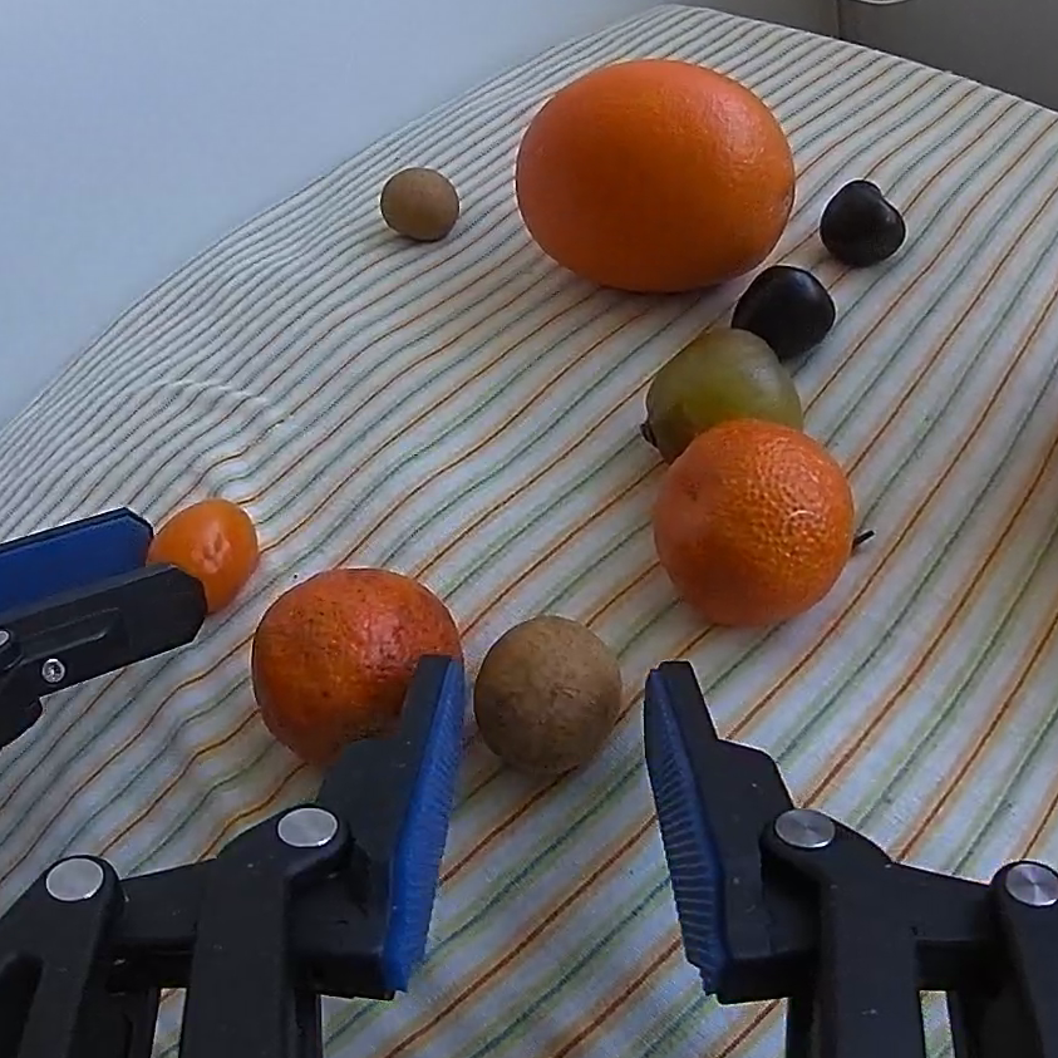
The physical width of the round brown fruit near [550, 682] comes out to 0.03m.
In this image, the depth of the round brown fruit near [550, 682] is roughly 0.12m.
